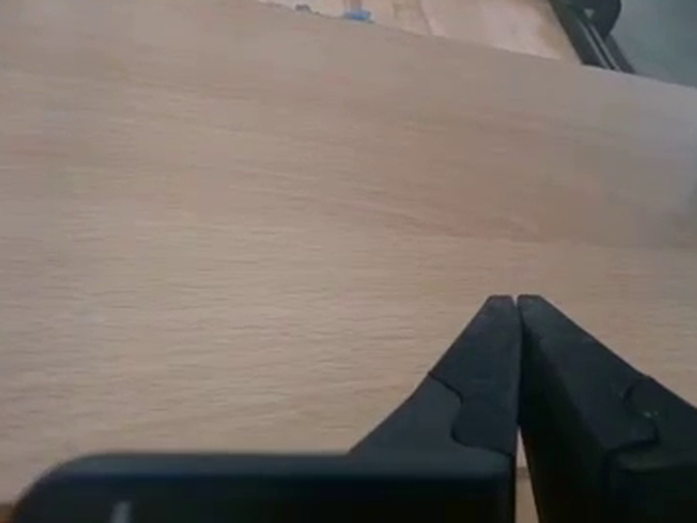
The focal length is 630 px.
**Question:** Please verify whether the lens is less than 30 mm from the point at (x=477, y=339). (yes/no)
**Answer:** No

**Question:** If you measured from the camera, would the point at (x=18, y=326) or the point at (x=599, y=421) be closer?
**Answer:** The point at (x=599, y=421)

**Question:** What margin of depth does the point at (x=22, y=427) have over the point at (x=610, y=392)?
**Answer:** Roughly 76 mm

